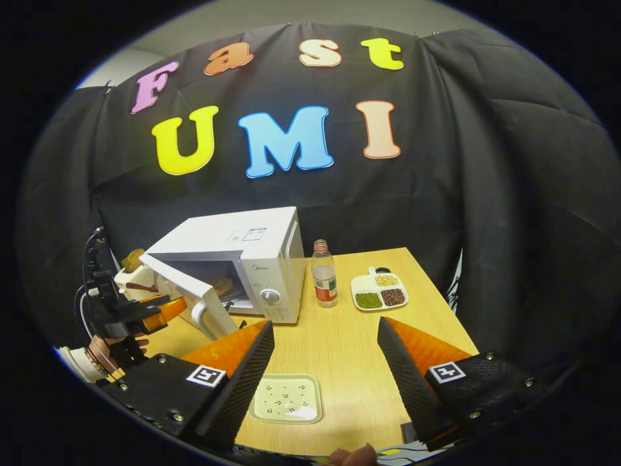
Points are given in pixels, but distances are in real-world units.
the point at (161,258) / the point at (228,169) distance: 0.45 metres.
camera-to-bottle at (325,273) distance: 0.48 metres.
the microwave at (251,246) ↔ the bottle at (325,273) distance: 0.18 metres.
camera range to the point at (263,239): 0.45 metres.
